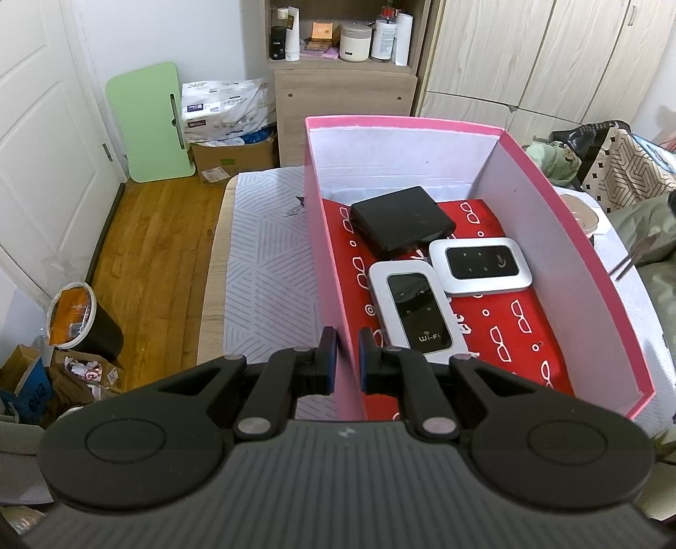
Q: Does the pink box at x=549, y=236 sit beyond the 6 in mark from the camera? True or false?
A: True.
Q: Need the closer of the white Wi-Fi router at x=416, y=312 and the spot at pixel x=311, y=66 to the camera. Tell me briefly.
A: The white Wi-Fi router at x=416, y=312 is the nearer one.
Q: What distance separates the spot at pixel x=344, y=272 from the camera? Tell me briefly.
A: I'd estimate 10.1 in.
Q: Would the spot at pixel x=139, y=189 be farther from the viewpoint than the spot at pixel x=590, y=334? True or false?
A: True.
Q: What's the distance from my viewpoint to the spot at pixel x=582, y=169? Tell me briefly.
A: 30.0 in or so.
